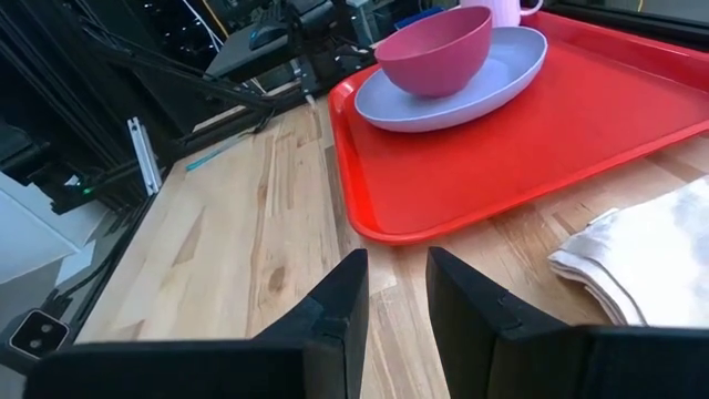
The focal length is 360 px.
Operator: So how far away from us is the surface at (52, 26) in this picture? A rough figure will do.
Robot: 57 cm
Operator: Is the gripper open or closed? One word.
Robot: Open
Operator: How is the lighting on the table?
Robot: Bright and fairly even
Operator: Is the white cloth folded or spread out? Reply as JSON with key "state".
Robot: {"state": "folded"}
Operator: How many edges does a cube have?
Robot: Twelve edges
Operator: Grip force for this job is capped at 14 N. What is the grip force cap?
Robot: The grip force is capped at 14 N.
